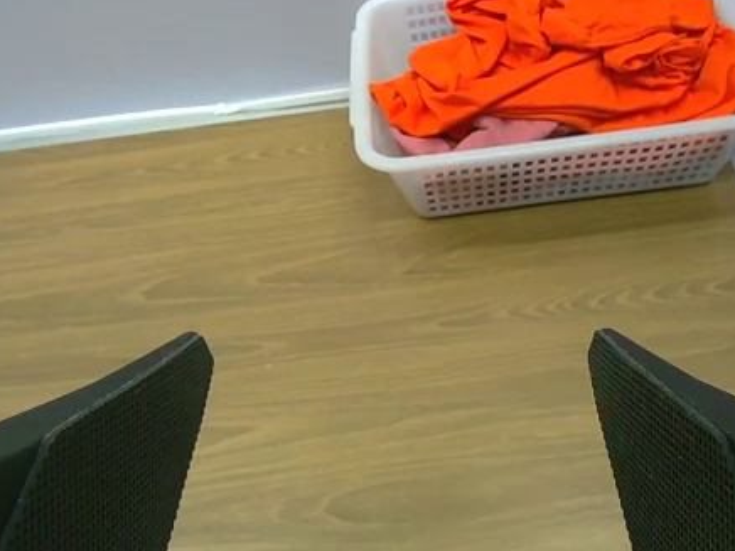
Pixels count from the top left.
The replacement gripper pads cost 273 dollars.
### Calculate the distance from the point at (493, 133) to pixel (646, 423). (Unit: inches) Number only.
17.8

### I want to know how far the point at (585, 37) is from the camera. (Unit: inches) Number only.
21.6

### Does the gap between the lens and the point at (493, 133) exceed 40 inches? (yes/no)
no

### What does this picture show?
It shows a gripper's view of a wood-grain surface with a white basket of orange and pink cloth on it.

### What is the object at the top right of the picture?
A white plastic basket of cloth

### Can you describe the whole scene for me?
A white plastic basket holding bright orange and pink fabric sits on a wood-grain surface, near a pale wall with a white strip along its base. Two dark, textured gripper fingers reach in from the lower left and lower right corners. The surface between them is empty.

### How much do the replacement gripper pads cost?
273 dollars

